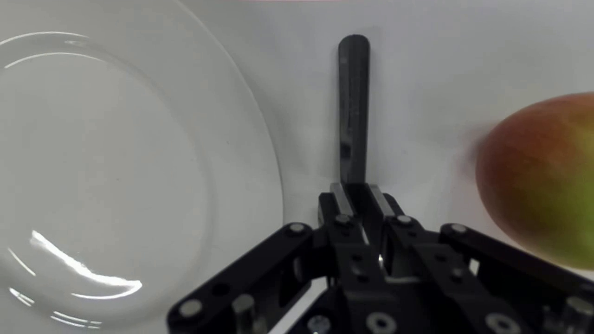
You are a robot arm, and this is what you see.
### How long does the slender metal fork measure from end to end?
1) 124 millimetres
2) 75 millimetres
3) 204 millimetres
2) 75 millimetres

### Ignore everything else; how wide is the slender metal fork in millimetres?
15 millimetres

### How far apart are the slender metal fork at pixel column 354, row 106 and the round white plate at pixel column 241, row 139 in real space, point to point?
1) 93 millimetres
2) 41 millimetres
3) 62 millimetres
3) 62 millimetres

